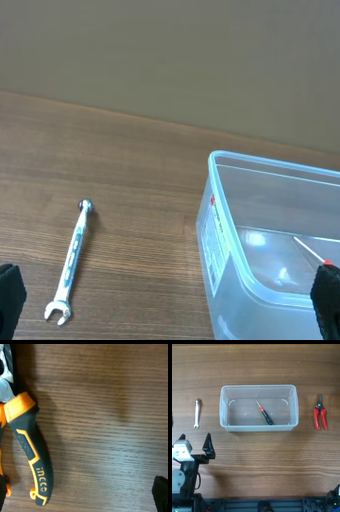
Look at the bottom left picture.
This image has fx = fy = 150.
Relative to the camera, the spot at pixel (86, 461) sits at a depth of 5.5 inches.
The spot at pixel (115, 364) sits 4.1 inches from the camera.
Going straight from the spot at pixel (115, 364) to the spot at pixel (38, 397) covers 2.4 inches.
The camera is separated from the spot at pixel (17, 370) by 4.1 inches.
